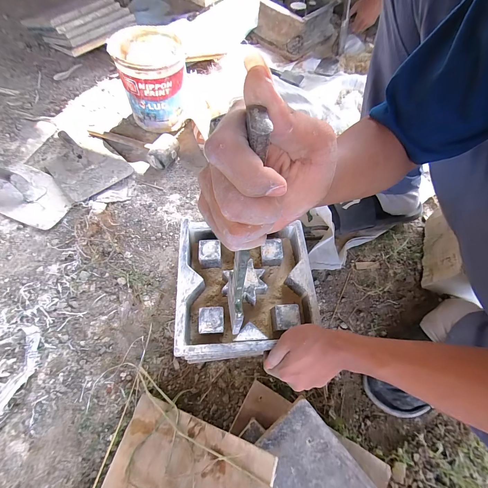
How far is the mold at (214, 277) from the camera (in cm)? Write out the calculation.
Edge pixels: (175, 296), (317, 296)
Physical size ≈ 25.1 cm
Size in the image = 317 - 175 = 142 px
Focal length ≈ 250 px
Distance from the camera = focal length · physical size / size in the image = 250 · 25.1 / 142 = 44.2 cm
